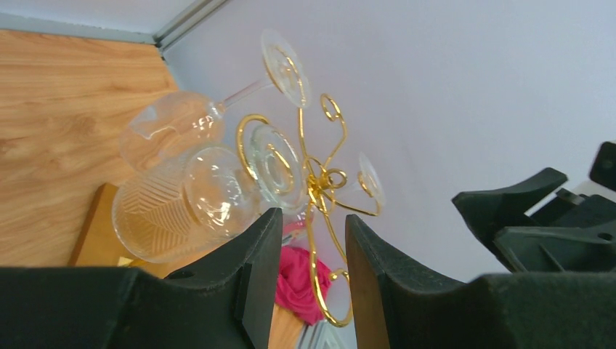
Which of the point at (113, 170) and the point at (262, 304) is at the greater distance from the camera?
the point at (113, 170)

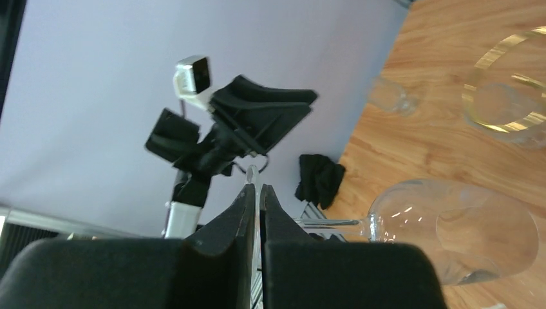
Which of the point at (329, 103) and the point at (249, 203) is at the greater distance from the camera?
the point at (329, 103)

